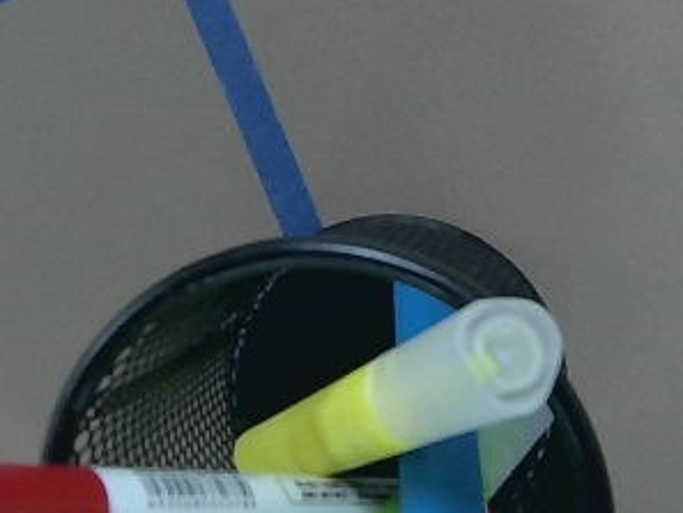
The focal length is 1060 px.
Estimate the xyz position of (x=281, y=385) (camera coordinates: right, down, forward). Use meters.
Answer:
(-0.014, 0.031, 0.256)

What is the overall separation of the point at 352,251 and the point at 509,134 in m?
0.10

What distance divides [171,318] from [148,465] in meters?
0.04

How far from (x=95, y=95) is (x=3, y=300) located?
0.06 metres

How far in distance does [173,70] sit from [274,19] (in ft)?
0.09

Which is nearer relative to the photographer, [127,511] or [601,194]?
[127,511]

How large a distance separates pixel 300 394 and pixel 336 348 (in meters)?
0.01

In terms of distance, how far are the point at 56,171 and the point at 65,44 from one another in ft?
0.10

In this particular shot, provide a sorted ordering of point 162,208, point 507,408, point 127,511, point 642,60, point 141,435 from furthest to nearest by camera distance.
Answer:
point 162,208 > point 642,60 > point 141,435 > point 127,511 > point 507,408

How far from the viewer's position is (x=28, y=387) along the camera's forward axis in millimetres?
273

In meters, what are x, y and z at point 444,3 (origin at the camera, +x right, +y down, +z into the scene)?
(0.024, -0.059, 0.244)

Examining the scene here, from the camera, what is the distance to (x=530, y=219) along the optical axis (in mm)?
246

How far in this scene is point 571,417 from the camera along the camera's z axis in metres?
0.16

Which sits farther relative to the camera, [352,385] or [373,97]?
[373,97]

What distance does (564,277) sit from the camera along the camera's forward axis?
0.25 m

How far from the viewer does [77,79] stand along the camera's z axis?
262 mm

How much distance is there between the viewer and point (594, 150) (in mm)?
242

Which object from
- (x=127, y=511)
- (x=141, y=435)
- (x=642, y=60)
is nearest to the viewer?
(x=127, y=511)

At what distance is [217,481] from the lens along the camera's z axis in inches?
7.09

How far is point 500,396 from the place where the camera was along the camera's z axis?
5.39 inches

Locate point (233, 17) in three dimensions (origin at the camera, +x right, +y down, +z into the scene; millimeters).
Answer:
(-26, -57, 253)

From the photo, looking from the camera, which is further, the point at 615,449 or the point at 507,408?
the point at 615,449

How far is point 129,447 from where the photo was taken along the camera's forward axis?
0.19 metres
